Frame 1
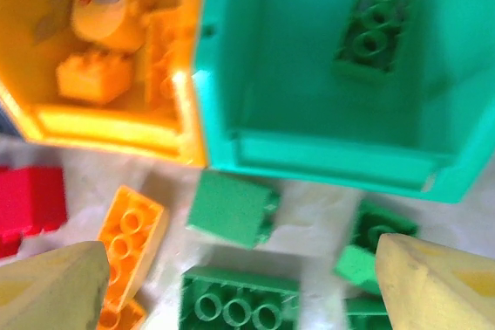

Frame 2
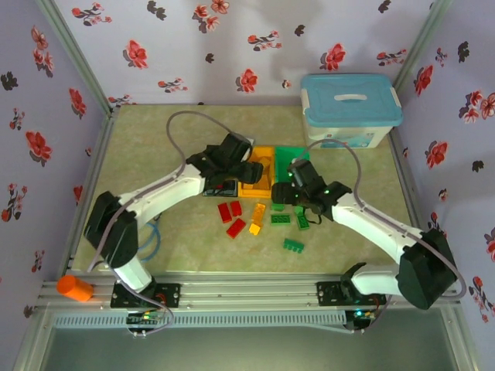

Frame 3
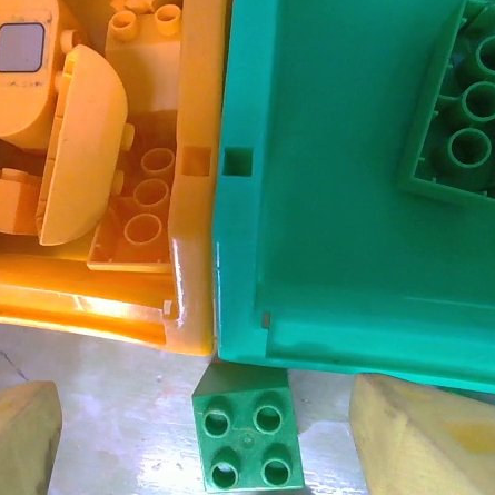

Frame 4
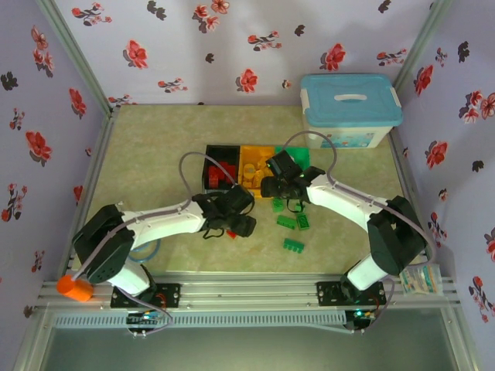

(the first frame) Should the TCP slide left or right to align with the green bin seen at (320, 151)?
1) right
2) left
1
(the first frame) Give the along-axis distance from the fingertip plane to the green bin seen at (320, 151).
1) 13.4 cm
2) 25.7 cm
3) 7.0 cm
3
